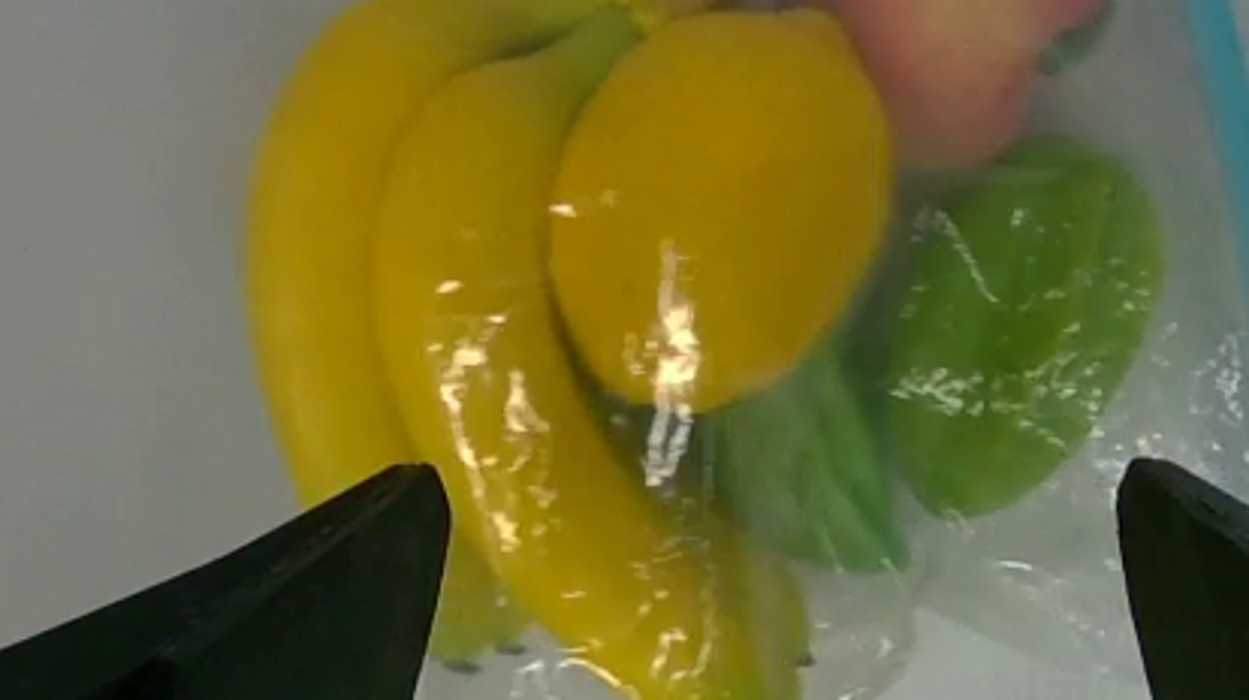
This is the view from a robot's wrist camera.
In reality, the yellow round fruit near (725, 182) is 69 millimetres wide.
